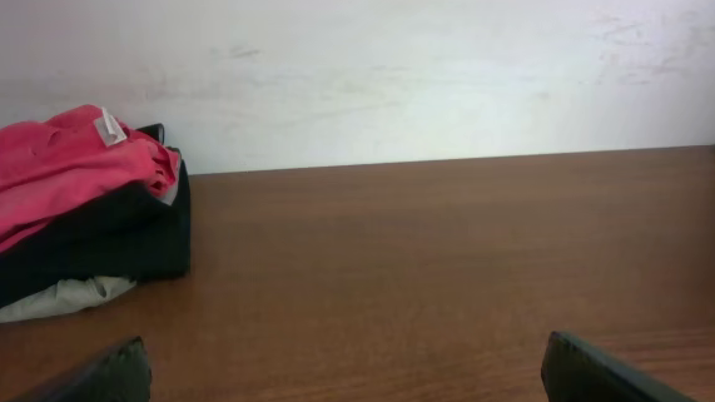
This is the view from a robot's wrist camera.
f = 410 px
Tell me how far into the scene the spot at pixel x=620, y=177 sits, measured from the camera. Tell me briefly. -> In this image, the depth of the spot at pixel x=620, y=177 is roughly 60.5cm.
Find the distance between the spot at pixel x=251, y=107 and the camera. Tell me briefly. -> Looking through the camera, the spot at pixel x=251, y=107 is about 57.6cm away.
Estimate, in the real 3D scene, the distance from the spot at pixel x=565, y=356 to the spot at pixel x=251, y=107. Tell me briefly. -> Going straight from the spot at pixel x=565, y=356 to the spot at pixel x=251, y=107 covers 55.2cm.
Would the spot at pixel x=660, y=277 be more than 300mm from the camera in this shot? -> Yes
